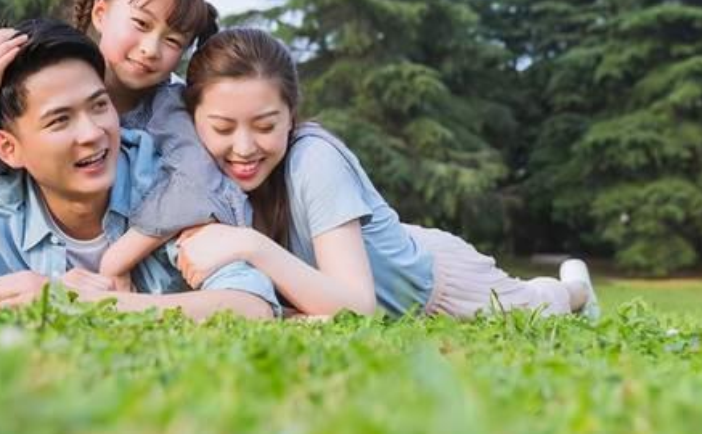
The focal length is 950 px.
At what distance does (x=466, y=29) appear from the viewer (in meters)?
23.8

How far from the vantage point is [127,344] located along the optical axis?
1595 millimetres

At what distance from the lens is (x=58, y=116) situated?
3103 millimetres

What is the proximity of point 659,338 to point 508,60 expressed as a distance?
77.4 feet

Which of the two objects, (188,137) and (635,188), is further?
(635,188)

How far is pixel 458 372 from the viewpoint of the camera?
1.31 metres

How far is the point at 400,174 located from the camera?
20.5m

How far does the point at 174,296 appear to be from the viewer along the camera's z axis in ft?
9.33

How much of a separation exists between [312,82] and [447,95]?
3200 mm

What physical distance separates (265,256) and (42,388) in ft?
7.21

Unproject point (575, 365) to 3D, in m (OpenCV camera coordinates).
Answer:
(0.38, 0.25, 1.65)

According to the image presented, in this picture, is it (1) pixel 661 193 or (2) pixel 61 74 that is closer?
(2) pixel 61 74

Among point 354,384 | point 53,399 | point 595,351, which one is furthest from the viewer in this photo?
point 595,351

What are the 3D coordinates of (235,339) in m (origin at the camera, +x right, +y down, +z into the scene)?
(-0.22, 0.23, 1.79)

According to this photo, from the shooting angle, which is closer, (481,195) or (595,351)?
(595,351)

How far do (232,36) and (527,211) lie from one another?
22523 mm

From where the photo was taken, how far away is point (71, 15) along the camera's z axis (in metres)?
4.28

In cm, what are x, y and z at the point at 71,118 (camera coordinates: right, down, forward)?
(-93, -33, 312)

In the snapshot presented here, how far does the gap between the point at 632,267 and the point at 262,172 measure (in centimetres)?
2057

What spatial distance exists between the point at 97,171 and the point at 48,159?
0.16 meters

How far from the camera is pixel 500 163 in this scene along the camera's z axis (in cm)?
2241

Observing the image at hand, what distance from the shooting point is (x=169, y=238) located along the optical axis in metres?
3.26

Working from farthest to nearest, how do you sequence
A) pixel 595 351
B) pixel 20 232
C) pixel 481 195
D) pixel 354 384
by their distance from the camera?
pixel 481 195 > pixel 20 232 > pixel 595 351 > pixel 354 384
